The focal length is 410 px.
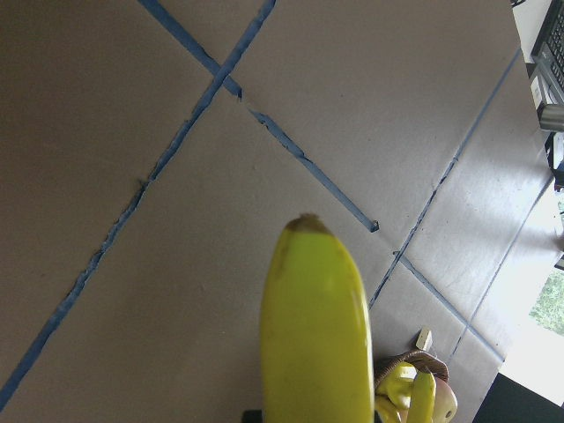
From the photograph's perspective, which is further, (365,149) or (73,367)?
(365,149)

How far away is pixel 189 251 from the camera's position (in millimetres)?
371

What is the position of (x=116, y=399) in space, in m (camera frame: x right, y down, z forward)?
(-0.149, 0.167, 0.368)

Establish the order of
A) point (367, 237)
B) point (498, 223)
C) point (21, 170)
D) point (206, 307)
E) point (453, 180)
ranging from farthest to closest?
point (498, 223) > point (453, 180) > point (367, 237) > point (206, 307) > point (21, 170)

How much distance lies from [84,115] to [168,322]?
197mm

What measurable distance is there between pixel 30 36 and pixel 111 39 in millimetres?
49

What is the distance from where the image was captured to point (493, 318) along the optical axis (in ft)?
3.214

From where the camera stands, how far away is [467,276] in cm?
80.0

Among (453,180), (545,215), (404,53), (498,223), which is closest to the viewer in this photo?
(404,53)

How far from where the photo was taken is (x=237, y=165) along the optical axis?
0.375 meters

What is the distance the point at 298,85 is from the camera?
393 mm

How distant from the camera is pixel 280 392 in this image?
13.5 centimetres

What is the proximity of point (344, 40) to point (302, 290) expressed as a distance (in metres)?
0.349

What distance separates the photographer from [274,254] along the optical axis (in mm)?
147

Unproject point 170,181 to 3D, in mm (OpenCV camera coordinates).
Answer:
(-92, -27, 338)

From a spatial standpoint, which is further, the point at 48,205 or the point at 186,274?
the point at 186,274

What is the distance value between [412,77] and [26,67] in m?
0.412

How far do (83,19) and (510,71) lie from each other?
2.115 ft

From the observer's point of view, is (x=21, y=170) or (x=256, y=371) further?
(x=256, y=371)

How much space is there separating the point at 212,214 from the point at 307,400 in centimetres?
26.0

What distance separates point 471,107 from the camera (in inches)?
24.12

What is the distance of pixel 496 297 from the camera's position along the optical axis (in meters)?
0.948

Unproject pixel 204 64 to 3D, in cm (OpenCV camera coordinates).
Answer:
(-6.2, -11.9, 32.6)
